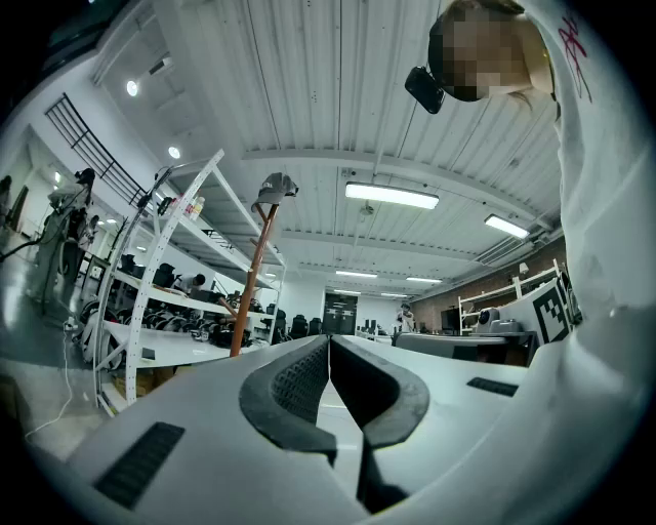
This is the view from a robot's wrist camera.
### Depth to the rack at (251, 282), please.
around 0.51 m

### Let me check the distance from the surface at (248, 327) to the rack at (251, 282).
around 2.24 m

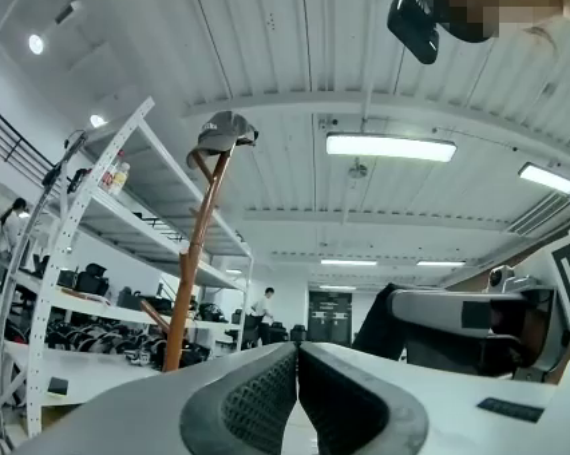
### Depth to the surface at (471, 181), please.
around 2.08 m

### Let me check the distance from the grey cap at (224, 133) to the surface at (249, 229).
around 3.45 m

